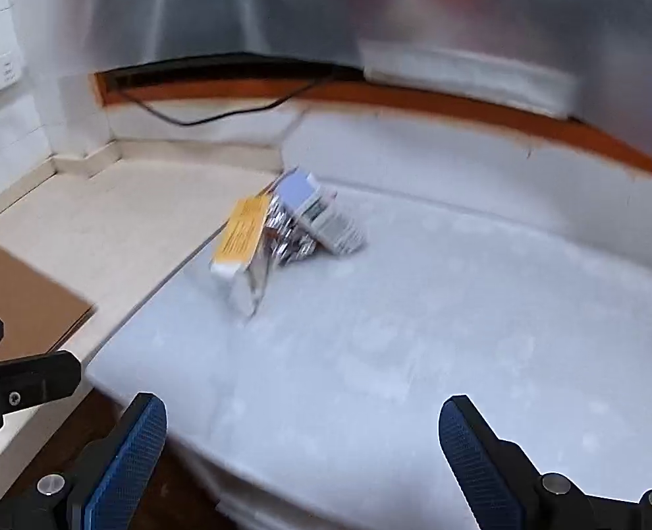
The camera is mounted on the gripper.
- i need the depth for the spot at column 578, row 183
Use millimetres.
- About 464 mm
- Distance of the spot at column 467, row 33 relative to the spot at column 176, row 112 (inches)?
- About 19.8 in
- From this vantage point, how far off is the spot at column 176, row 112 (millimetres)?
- About 646 mm
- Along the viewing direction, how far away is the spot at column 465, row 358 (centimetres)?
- About 36.1 cm
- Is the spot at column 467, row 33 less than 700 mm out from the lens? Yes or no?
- Yes
